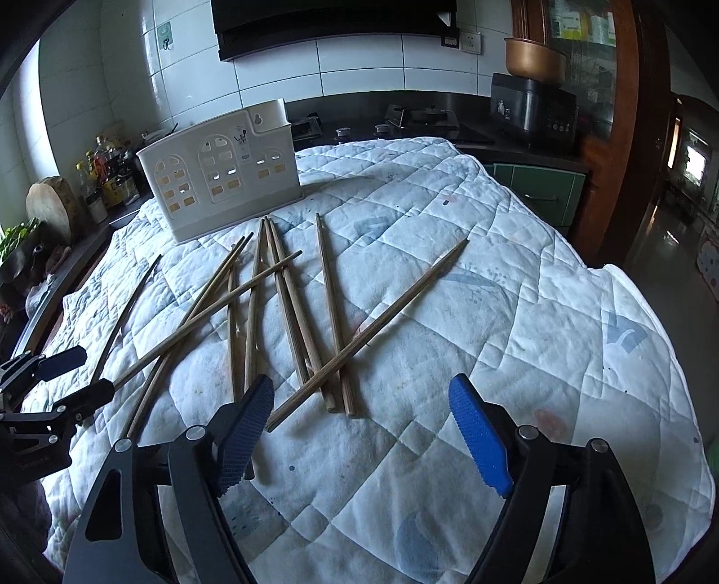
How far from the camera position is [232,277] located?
0.800ft

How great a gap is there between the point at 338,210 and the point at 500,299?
0.21m

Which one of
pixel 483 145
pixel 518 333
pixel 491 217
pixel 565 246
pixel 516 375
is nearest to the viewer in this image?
pixel 516 375

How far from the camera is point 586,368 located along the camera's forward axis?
0.470 feet

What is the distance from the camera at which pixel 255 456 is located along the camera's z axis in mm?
134

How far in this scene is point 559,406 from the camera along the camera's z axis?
0.434 ft

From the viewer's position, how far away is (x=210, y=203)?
11.74 inches

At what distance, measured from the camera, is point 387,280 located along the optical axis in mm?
227

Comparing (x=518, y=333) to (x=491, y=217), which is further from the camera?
(x=491, y=217)

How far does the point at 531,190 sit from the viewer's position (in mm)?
662

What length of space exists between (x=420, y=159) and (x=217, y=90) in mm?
979

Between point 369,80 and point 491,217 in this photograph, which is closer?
point 491,217

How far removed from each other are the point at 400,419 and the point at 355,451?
0.03 meters

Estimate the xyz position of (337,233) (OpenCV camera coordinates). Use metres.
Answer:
(-0.022, -0.077, 0.285)

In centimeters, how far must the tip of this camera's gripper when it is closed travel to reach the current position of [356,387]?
3.7

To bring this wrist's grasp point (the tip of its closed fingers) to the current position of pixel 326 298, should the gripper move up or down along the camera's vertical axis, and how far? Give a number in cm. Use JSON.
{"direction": "up", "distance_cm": 4.2}

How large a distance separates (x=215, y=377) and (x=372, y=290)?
137mm

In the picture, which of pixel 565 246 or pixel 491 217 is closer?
pixel 565 246

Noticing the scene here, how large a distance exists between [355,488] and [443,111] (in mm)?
980

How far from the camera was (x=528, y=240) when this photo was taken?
25.1cm

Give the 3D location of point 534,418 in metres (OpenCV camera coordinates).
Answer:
(0.105, 0.068, 0.132)

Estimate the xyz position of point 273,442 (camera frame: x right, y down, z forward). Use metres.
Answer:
(-0.049, 0.079, 0.141)

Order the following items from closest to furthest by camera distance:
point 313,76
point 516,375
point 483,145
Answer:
point 516,375 → point 483,145 → point 313,76

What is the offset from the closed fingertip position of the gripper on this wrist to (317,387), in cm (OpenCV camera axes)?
(-2.5, 1.1, 2.7)

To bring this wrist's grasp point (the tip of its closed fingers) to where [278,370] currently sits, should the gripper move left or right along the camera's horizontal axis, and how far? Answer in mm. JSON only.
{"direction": "left", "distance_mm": 54}

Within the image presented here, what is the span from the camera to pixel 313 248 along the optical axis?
0.883 ft

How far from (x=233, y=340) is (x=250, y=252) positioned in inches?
4.72
